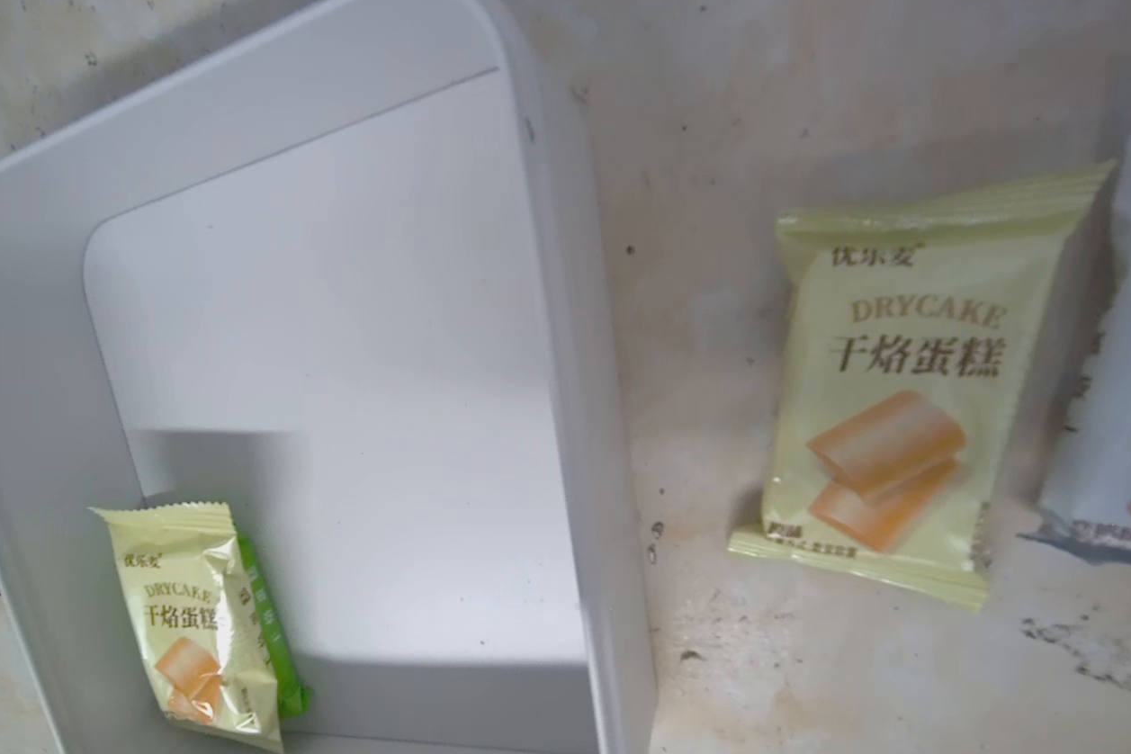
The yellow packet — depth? About 19.4 cm from the camera.
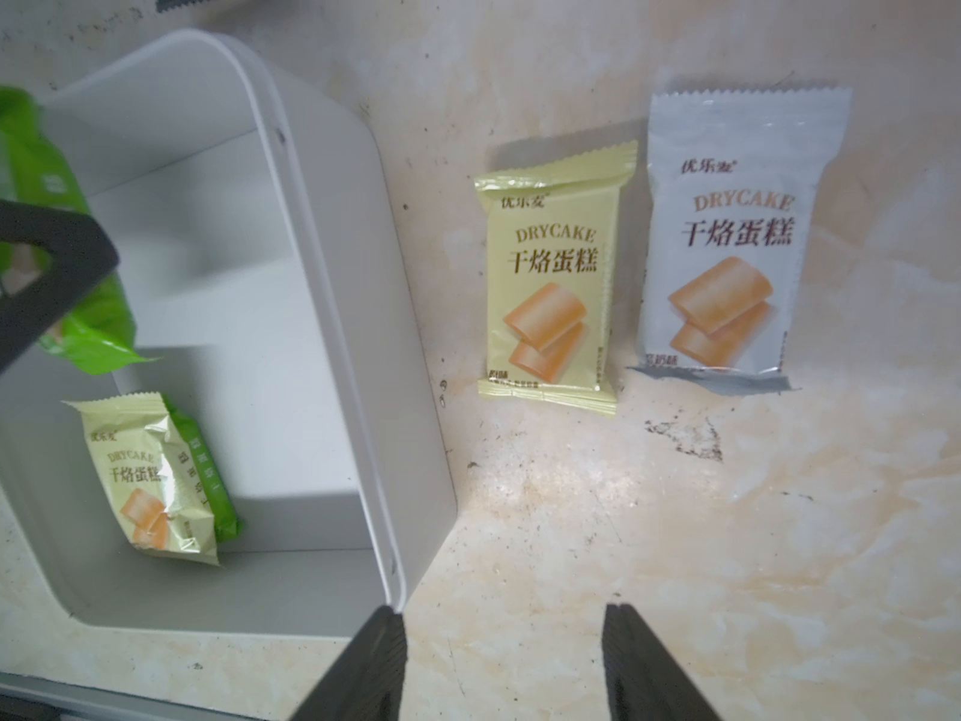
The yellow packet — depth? About 18.7 cm from the camera.
